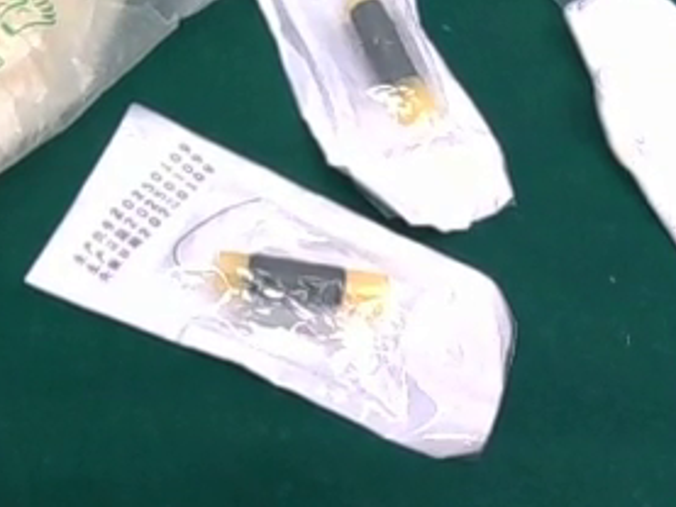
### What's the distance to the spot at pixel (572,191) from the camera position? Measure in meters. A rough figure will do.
Approximately 0.29 meters.

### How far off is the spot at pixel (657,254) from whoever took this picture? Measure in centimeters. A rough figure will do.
Approximately 28 centimeters.

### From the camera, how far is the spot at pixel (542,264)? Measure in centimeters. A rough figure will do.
Approximately 27 centimeters.

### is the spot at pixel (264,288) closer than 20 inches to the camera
Yes.

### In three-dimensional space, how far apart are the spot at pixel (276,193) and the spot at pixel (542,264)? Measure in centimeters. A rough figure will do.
Approximately 8 centimeters.

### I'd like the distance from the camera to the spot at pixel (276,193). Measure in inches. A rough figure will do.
Approximately 10 inches.

